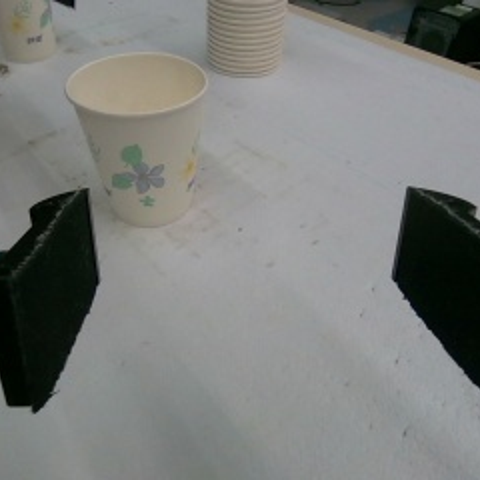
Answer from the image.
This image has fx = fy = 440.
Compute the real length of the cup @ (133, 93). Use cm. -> It measures roughly 9.4 centimeters.
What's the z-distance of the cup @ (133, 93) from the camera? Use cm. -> The depth is 25.4 centimeters.
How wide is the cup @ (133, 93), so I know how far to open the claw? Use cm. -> About 6.2 centimeters across.
